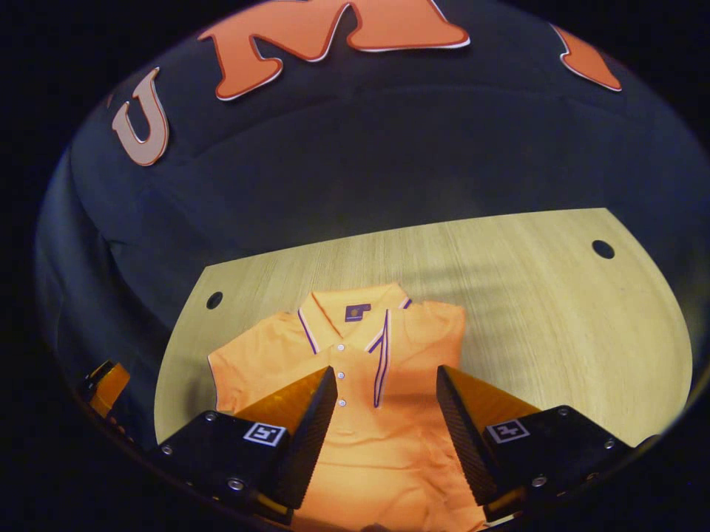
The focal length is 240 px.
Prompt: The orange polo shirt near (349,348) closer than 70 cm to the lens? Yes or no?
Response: Yes.

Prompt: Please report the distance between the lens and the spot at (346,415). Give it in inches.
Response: Approximately 9.2 in.

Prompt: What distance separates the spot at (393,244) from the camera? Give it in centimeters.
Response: Approximately 43.2 cm.

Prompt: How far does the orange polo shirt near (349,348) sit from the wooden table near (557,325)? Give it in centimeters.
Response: Approximately 29.5 cm.

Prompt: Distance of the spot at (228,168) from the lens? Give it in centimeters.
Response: Approximately 34.1 cm.

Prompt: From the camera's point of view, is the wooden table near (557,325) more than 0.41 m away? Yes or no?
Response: No.

